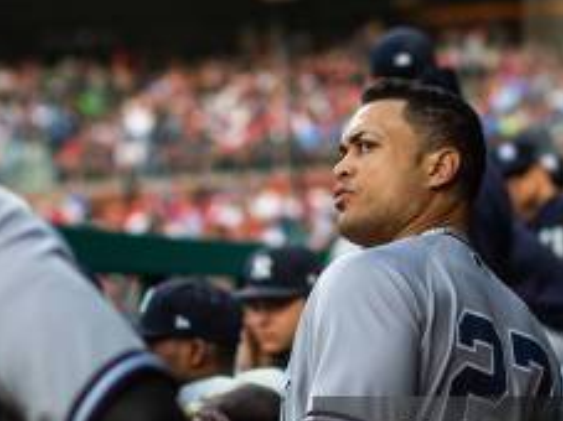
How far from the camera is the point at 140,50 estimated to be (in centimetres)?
4999

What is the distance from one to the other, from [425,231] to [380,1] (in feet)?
152

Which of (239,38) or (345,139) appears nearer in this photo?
(345,139)

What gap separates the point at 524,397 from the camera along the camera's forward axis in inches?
154

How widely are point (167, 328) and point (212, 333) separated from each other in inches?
4.8

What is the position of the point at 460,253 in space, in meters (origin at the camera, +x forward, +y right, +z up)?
(3.90, 0.35, -0.08)

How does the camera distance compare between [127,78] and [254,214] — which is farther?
[127,78]

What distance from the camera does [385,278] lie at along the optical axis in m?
3.68

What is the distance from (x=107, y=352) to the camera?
2129 millimetres

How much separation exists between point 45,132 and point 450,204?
37.5 m

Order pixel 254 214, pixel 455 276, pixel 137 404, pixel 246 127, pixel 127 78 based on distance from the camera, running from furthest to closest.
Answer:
pixel 127 78, pixel 246 127, pixel 254 214, pixel 455 276, pixel 137 404

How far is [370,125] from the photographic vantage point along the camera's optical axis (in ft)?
13.4

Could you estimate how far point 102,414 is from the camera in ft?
6.89

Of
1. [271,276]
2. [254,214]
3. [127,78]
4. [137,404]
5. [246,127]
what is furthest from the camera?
[127,78]

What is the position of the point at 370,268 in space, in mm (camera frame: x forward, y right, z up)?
(3696, 164, -108)

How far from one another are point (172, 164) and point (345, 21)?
14776mm

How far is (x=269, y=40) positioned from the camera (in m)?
49.0

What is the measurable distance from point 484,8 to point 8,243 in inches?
1852

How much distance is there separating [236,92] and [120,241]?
3446 cm

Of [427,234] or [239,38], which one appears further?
[239,38]

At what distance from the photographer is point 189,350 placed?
5.42 meters

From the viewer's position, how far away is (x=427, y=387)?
3.69m

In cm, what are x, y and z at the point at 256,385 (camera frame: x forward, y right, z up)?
(460, -6, -40)
